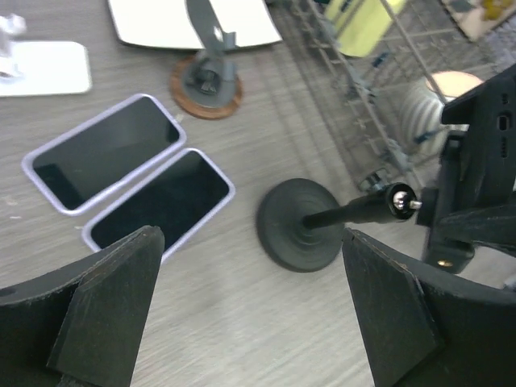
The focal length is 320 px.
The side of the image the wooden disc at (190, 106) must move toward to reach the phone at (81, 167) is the left.
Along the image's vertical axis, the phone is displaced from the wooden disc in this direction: down.
